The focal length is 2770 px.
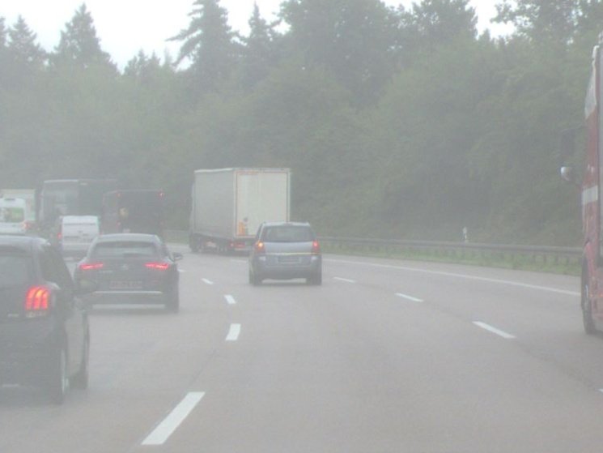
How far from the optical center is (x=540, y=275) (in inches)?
884

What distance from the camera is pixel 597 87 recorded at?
73.6 feet

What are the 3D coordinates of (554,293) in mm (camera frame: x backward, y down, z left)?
(-22491, 543, -2062)

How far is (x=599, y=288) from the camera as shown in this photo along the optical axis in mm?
22324

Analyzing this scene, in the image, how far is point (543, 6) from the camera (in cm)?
2228

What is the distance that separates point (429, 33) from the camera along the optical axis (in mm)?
22408

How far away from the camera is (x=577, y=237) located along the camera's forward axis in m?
22.4

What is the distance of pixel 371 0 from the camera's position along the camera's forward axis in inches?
883

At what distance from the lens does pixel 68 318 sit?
22.1m

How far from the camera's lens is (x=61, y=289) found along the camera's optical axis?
21947mm
